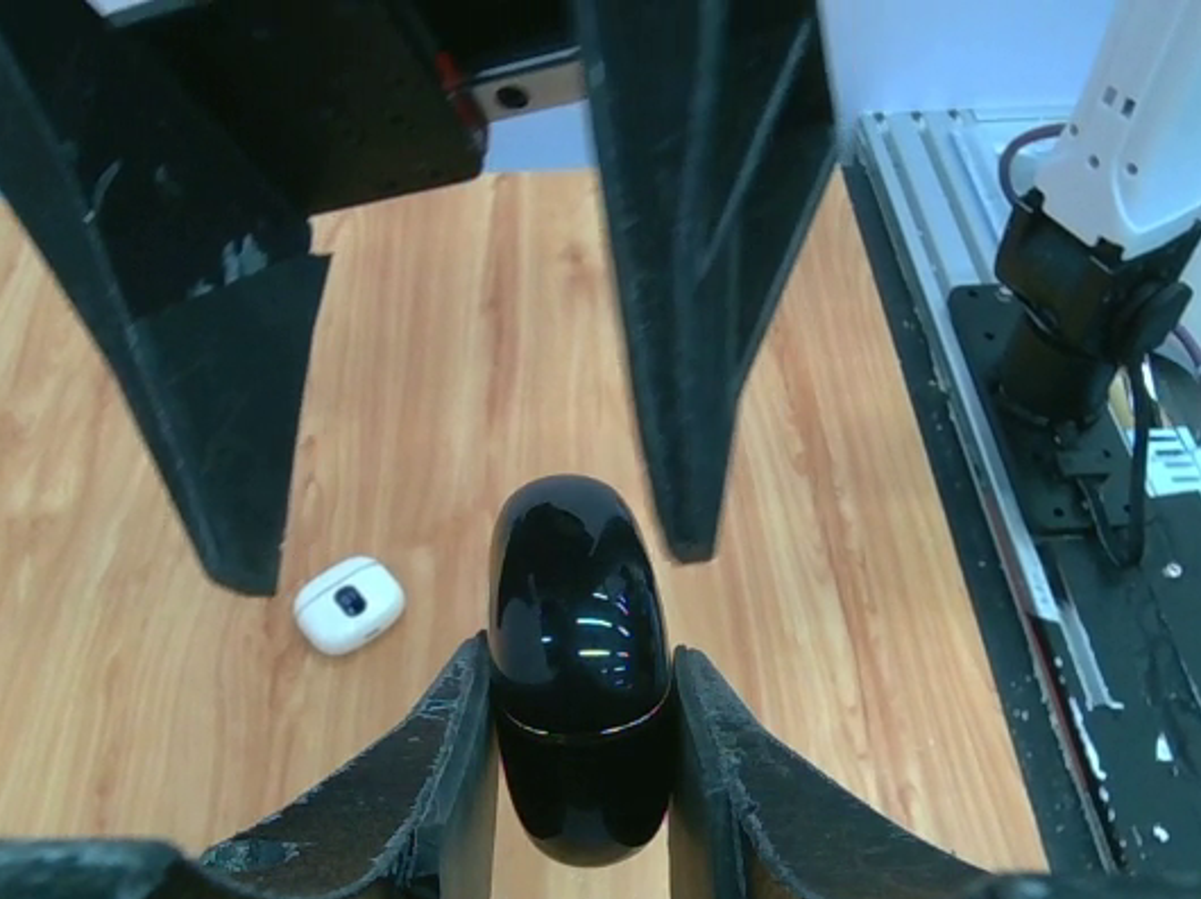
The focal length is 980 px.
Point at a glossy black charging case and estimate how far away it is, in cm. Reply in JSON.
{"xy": [578, 578], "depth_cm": 12.4}
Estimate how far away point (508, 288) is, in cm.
66.8
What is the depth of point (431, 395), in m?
0.614
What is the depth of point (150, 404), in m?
0.146
